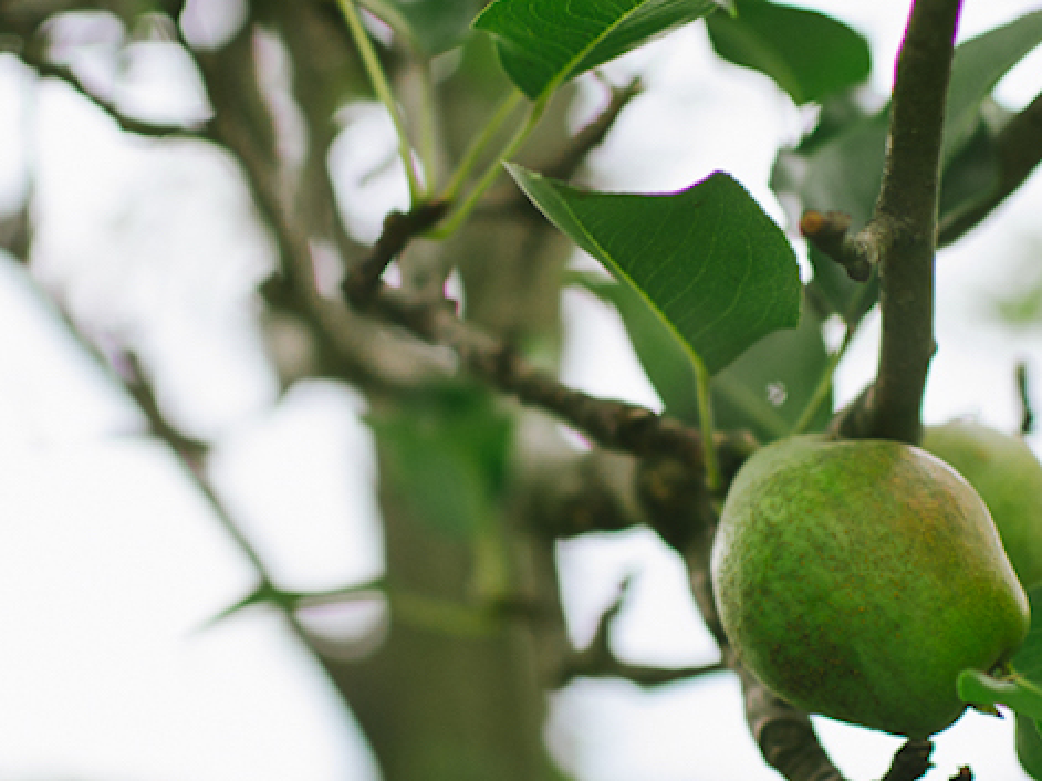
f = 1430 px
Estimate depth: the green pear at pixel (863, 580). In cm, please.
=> 25.8 centimetres, roughly.
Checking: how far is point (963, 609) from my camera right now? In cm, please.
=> It's about 25.7 centimetres away.
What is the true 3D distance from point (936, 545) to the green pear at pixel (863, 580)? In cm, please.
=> It comes to 1.5 centimetres.
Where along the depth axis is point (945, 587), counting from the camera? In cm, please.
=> I'd estimate 25.6 centimetres.
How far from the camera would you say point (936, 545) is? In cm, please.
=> Roughly 25.9 centimetres from the viewpoint.
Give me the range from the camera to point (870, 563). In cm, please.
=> Around 25.8 centimetres.
